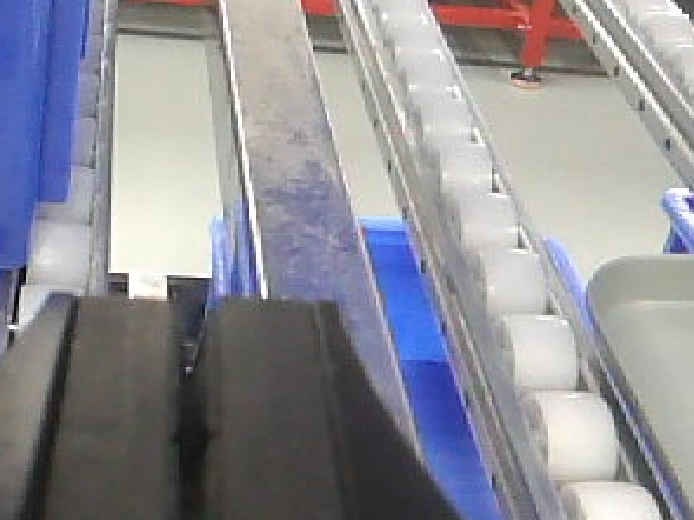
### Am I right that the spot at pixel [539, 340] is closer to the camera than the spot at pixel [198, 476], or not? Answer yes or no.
No

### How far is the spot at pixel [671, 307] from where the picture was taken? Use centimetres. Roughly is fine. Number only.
44

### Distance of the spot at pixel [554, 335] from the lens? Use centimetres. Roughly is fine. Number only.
41

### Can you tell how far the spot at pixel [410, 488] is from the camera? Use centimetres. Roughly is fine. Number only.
9

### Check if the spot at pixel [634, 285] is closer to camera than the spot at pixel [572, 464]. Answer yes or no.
No

